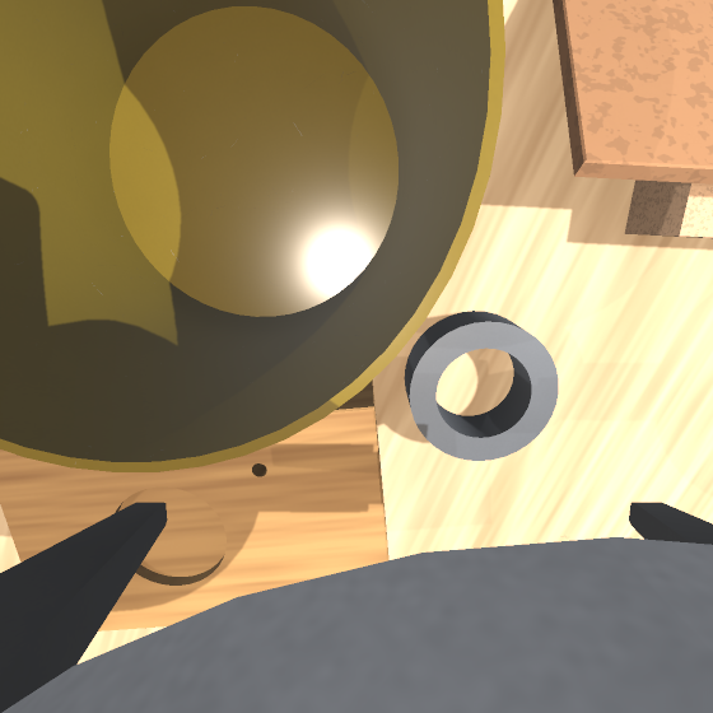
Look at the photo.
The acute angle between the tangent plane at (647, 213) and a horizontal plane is 90 degrees.
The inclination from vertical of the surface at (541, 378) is 90 degrees.
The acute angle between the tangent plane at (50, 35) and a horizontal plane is 88 degrees.
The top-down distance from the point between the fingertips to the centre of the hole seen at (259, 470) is 0.04 m.
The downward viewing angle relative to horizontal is 74 degrees.
